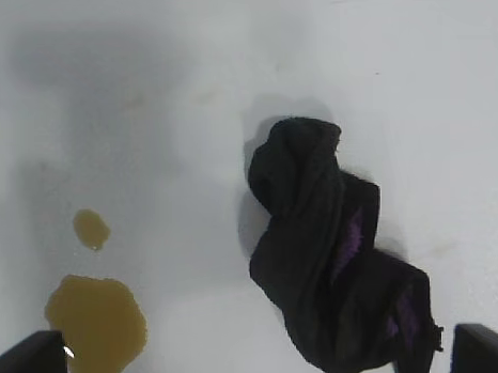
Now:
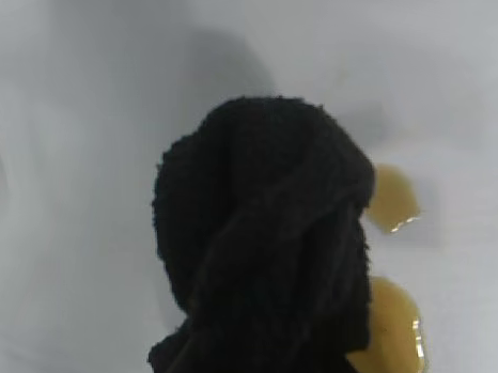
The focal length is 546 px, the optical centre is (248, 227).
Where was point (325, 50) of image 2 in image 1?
[22, 151]
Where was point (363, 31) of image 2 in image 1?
[37, 133]
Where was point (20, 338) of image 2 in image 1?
out of view
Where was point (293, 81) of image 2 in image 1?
[12, 174]
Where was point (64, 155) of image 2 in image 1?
out of view
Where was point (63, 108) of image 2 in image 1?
out of view
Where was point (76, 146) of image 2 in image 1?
out of view
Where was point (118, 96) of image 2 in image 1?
out of view
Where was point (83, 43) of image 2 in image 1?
out of view
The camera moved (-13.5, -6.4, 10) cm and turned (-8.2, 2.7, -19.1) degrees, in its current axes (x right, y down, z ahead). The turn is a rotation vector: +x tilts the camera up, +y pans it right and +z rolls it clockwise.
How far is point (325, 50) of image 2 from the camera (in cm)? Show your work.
Match in image 1: (22, 151)
Lens distortion: small
With the camera's turn undone = (22, 151) rotated by (8.2, -2.7, 19.1) degrees = (35, -12)
Parallax in x = 35 − 325 = -290 px
Pixels from centre = 35 − 248 = -213 px
Depth = (focal length × move right − pixels from centre × move ahead) ÷ parallax = (546 × (-13.5) − (-213) × 10) ÷ (-290) = (-7371 − (-2130)) ÷ (-290) = -5241 ÷ (-290) = 18.1 cm
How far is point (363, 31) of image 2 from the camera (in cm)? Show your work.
Match in image 1: (37, 133)
Lens distortion: small
With the camera's turn undone = (37, 133) rotated by (8.2, -2.7, 19.1) degrees = (56, -25)
Parallax in x = 56 − 363 = -307 px
Pixels from centre = 56 − 248 = -192 px
Depth = (focal length × move right − pixels from centre × move ahead) ÷ parallax = (546 × (-13.5) − (-192) × 10) ÷ (-307) = (-7371 − (-1920)) ÷ (-307) = -5451 ÷ (-307) = 17.8 cm
